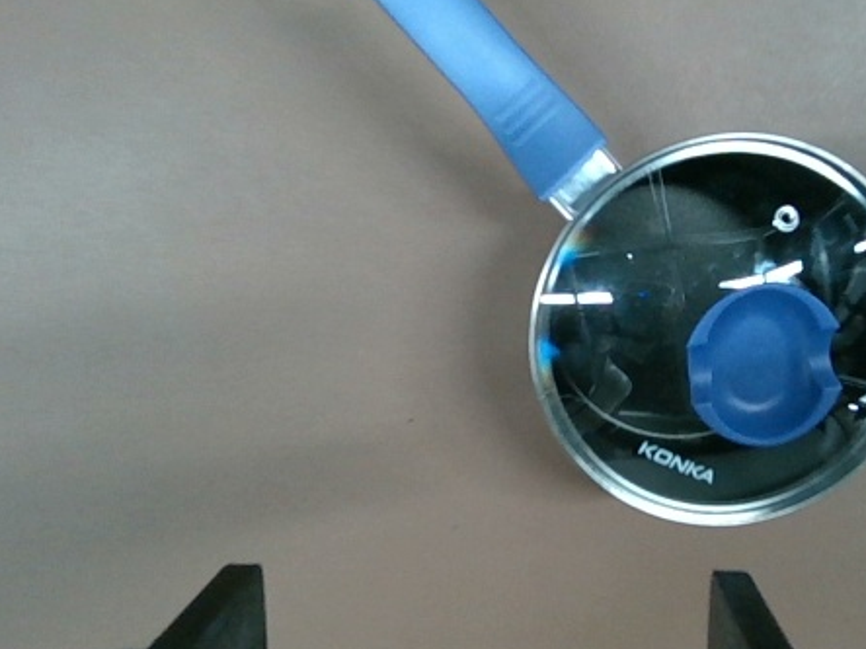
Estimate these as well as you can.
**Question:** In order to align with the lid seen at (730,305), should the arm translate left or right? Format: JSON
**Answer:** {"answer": "right"}

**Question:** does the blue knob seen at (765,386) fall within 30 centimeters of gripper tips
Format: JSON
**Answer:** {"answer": true}

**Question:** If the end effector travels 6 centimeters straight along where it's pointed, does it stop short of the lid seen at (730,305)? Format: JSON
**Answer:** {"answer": true}

